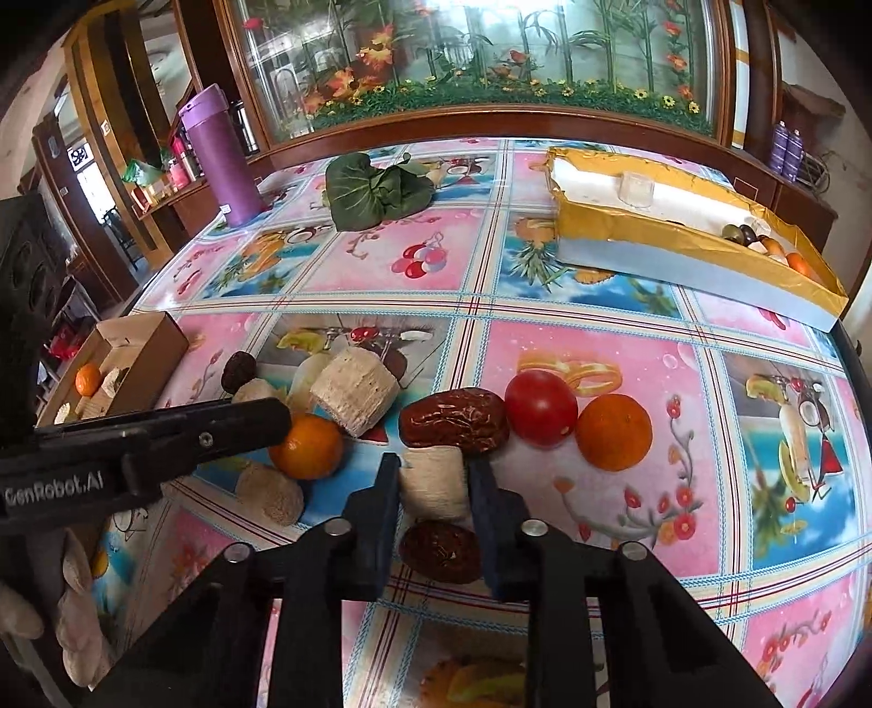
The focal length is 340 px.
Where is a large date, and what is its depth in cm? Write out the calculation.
Position in the image: (455, 418)
Opposite edges: (398, 420), (507, 420)
Size in the image = 507 − 398 = 109 px
Real size ≈ 4.3 cm
Depth = focal length × real size ÷ size in the image = 340 × 4.3 ÷ 109 = 13.4 cm
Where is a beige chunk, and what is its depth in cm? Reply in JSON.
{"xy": [436, 482], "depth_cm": 10.8}
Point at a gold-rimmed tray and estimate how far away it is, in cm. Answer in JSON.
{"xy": [682, 239], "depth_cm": 14.9}
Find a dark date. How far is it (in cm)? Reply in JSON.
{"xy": [441, 549], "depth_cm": 10.4}
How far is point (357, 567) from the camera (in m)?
0.067
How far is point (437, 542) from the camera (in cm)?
10.5
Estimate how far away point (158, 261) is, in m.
1.592
